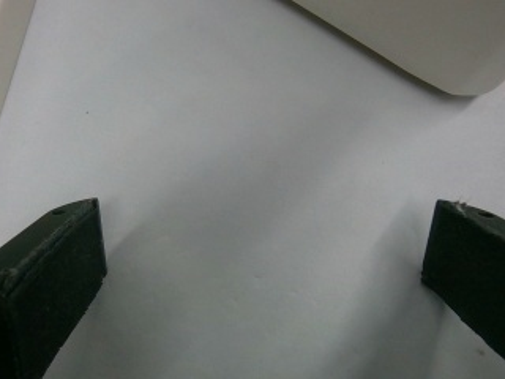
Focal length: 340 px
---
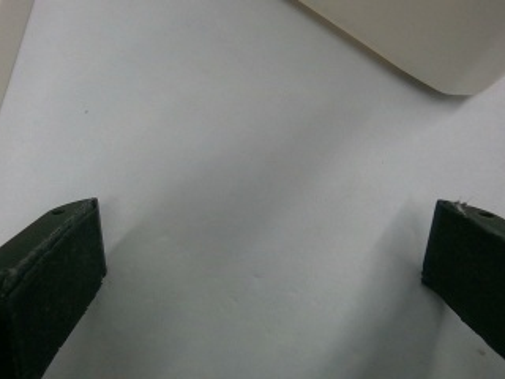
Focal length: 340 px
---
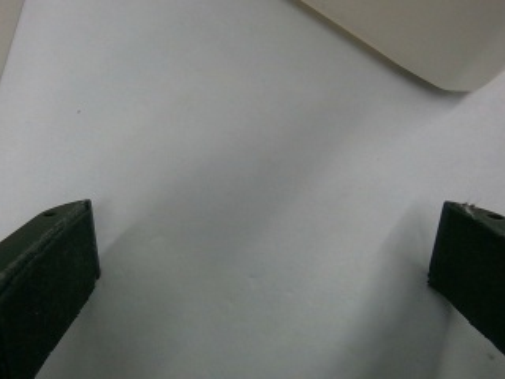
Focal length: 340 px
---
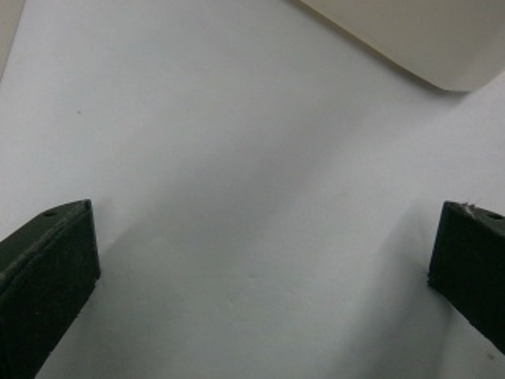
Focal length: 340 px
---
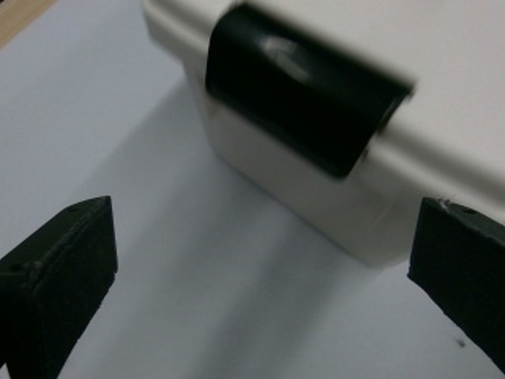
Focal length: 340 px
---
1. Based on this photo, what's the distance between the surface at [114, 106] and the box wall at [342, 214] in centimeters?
21.2 centimetres.
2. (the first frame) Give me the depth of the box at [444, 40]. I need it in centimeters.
11.1 centimetres.
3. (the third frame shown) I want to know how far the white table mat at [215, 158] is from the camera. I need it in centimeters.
11.3 centimetres.
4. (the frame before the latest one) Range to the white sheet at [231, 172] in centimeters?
11.1 centimetres.
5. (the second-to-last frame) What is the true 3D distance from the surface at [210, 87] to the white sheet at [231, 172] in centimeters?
3.6 centimetres.
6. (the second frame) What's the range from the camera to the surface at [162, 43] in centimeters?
13.7 centimetres.
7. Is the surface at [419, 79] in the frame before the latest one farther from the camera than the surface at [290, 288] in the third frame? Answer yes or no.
Yes.
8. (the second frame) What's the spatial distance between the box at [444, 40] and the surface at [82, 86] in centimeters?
12.5 centimetres.
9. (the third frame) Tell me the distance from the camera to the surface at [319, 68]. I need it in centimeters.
13.2 centimetres.
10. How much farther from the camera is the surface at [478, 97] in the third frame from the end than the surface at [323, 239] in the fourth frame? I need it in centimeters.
2.7 centimetres.
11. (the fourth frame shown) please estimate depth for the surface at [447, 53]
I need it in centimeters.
11.1 centimetres.
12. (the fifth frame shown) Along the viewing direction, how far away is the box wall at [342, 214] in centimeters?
19.3 centimetres.
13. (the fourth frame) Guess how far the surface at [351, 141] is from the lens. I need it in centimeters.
11.9 centimetres.
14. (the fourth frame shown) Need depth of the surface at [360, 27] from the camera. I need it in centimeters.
12.8 centimetres.
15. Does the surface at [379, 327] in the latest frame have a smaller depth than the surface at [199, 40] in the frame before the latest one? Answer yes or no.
No.
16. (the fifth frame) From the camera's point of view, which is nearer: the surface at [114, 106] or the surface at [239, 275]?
The surface at [239, 275].
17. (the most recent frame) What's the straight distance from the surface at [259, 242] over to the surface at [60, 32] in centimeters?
29.2 centimetres.
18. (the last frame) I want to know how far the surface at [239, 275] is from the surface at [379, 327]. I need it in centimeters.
9.2 centimetres.
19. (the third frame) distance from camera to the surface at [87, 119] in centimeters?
11.7 centimetres.
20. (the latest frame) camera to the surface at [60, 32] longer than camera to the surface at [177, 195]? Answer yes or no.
Yes.
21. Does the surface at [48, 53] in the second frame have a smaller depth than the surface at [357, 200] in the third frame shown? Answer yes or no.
No.
